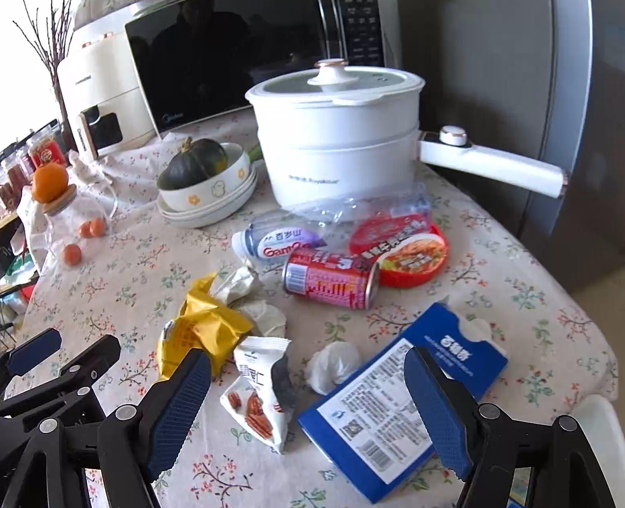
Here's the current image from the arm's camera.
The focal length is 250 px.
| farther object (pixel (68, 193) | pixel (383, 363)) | pixel (68, 193) |
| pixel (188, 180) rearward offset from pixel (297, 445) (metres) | 0.20 |
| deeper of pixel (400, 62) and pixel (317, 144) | pixel (400, 62) |
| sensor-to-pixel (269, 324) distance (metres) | 0.26 |
